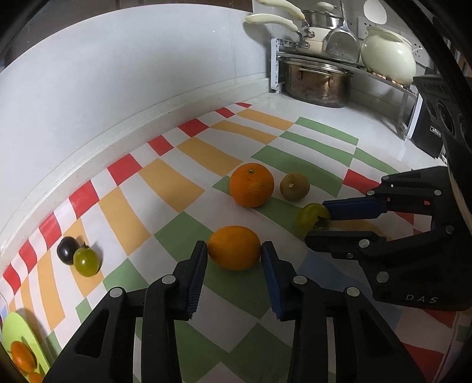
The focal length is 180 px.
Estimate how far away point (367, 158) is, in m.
0.217
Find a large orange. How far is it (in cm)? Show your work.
Pixel: (252, 184)
Endpoints: (233, 199), (270, 171)
Apparent span = √((270 − 233)² + (199 − 171)²) = 46 px
Real span ≈ 4.1 cm
Distance = focal length × real span ÷ apparent span = 180 × 4.1 ÷ 46 = 16.0 cm
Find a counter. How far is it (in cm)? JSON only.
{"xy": [311, 108], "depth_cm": 36.1}
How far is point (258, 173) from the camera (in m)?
0.155
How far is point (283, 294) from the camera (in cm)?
7.2
